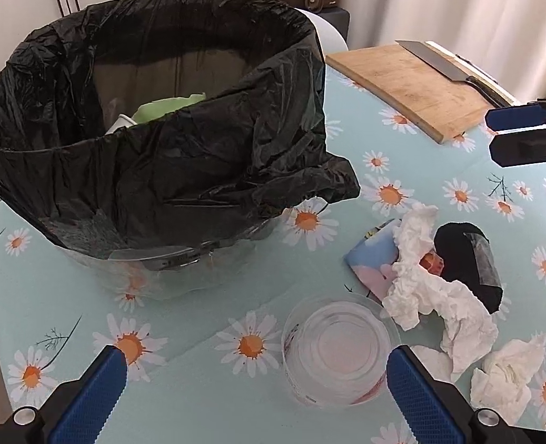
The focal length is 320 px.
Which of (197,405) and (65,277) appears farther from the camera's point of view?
(65,277)

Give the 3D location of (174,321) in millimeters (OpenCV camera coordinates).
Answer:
(-82, 82, 251)

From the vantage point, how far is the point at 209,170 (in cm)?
13.5

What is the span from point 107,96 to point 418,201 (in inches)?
14.00

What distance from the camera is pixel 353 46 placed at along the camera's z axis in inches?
46.42

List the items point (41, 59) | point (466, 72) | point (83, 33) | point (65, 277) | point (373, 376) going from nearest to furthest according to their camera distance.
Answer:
point (373, 376) < point (41, 59) < point (83, 33) < point (65, 277) < point (466, 72)

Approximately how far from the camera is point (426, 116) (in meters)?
0.419

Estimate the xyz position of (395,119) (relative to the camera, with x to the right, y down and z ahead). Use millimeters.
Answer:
(177, -151, 433)

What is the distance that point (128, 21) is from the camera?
24.7 centimetres

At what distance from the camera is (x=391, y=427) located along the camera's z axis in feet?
0.673

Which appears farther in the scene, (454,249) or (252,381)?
(454,249)

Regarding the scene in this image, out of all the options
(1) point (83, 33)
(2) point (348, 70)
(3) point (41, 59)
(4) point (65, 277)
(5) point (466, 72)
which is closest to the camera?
(3) point (41, 59)

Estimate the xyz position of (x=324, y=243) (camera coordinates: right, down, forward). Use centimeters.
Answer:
(4.9, 2.0, 30.3)

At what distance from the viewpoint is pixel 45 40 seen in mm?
197

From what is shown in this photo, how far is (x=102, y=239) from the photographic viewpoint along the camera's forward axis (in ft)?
0.508

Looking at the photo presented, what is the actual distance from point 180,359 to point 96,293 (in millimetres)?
104

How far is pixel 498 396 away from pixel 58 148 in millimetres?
328

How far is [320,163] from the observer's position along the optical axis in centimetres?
18.7

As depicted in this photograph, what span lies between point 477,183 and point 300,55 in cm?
34.8

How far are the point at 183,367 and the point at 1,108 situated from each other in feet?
0.800

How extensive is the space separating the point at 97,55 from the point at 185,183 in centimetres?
22.7

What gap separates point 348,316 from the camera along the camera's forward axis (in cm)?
19.1

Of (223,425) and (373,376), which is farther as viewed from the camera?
(223,425)
